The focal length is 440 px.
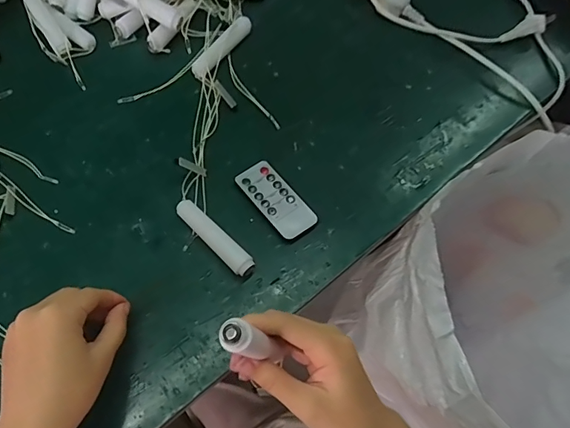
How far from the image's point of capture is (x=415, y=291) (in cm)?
41.6

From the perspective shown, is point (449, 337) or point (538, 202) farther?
point (538, 202)

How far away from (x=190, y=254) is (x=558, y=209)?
49.2 cm

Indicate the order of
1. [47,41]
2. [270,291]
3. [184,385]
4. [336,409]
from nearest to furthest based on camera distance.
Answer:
[336,409]
[184,385]
[270,291]
[47,41]

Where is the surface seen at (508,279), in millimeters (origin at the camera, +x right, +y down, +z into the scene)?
(327, 104, 726)

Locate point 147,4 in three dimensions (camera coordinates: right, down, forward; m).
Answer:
(-0.153, -0.225, 0.493)

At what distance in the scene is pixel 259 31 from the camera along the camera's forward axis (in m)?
0.55

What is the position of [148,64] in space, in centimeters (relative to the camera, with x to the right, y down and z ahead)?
(-15.8, -16.8, 50.6)

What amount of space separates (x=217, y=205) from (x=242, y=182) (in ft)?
0.11

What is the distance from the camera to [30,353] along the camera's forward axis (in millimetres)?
249

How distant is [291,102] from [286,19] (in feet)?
0.44

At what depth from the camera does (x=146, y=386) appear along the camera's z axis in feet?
1.07

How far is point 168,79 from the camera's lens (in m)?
0.50

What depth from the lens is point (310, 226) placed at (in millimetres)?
416

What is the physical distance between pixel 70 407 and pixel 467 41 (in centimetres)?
54.6

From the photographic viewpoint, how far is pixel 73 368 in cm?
25.7

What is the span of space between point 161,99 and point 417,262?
0.31 meters

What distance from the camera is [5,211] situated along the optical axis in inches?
15.26

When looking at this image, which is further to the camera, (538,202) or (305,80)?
(538,202)

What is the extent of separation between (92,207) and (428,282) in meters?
0.31

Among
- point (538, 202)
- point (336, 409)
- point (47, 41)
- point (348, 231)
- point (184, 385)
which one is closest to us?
point (336, 409)

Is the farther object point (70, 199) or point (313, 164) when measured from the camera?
point (313, 164)

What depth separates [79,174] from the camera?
421mm
